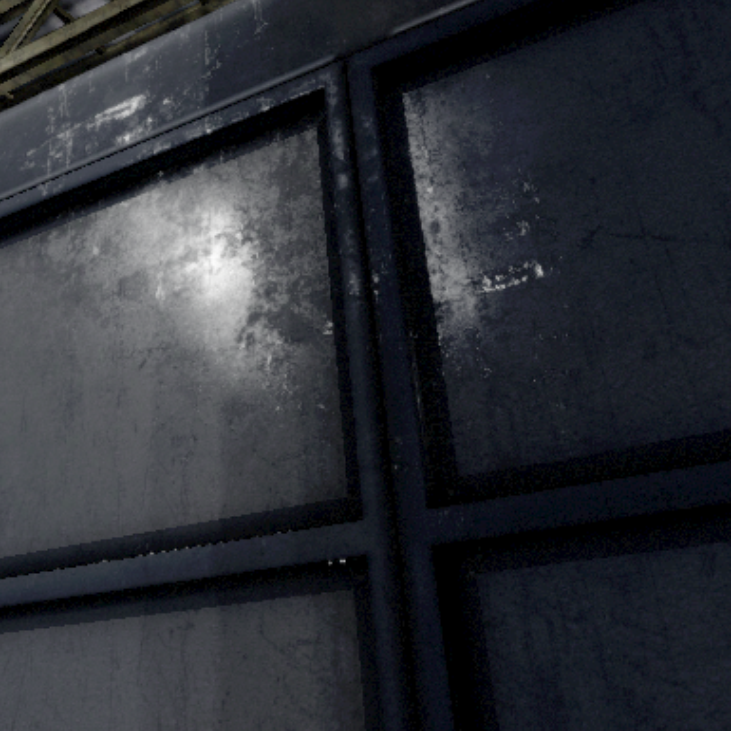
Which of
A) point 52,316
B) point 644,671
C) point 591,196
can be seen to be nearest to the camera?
point 644,671

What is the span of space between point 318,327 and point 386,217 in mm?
269

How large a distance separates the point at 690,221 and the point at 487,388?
460mm

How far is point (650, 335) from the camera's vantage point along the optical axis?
100cm

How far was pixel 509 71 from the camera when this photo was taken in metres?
1.27

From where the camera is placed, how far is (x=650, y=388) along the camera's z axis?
0.98m

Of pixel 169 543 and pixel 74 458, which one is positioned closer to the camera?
pixel 169 543

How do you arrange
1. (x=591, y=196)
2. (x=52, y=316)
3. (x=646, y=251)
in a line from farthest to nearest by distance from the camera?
1. (x=52, y=316)
2. (x=591, y=196)
3. (x=646, y=251)

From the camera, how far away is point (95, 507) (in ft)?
4.62

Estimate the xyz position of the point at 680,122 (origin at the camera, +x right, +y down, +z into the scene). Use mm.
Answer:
(585, -450, 1078)

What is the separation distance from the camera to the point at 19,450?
5.12 ft

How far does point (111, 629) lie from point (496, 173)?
4.02ft

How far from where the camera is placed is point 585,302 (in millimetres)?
1064

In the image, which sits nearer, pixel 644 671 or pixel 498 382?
pixel 644 671

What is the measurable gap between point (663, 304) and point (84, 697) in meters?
1.36

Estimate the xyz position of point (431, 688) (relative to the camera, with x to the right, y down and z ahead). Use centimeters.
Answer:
(11, 50, 95)

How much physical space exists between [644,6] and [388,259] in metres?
0.72

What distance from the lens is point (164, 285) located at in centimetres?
151

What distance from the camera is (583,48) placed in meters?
1.20

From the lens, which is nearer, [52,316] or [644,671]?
[644,671]

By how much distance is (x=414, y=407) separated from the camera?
1.10 meters

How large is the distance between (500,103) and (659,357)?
0.64 meters

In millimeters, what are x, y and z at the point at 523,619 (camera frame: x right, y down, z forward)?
(257, 410, 971)
